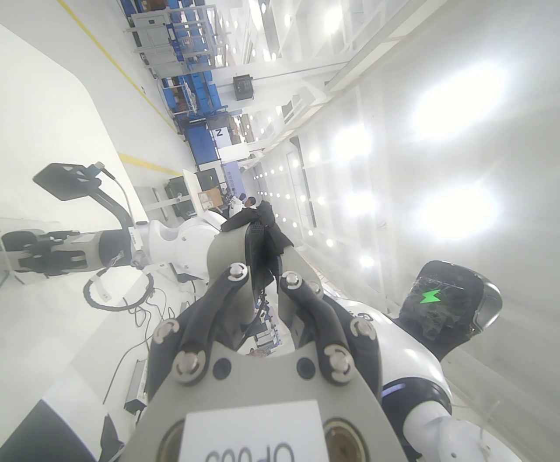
Would the spot at column 152, row 124 be farther from the viewpoint than the spot at column 152, row 316? Answer: Yes
Would the spot at column 407, row 236 be farther from the viewpoint than the spot at column 158, row 169? Answer: Yes
Would the spot at column 288, row 179 be farther from the viewpoint than the spot at column 421, row 14? Answer: Yes
I need to know if the spot at column 152, row 114 is closer than 8 m to the camera. Answer: Yes
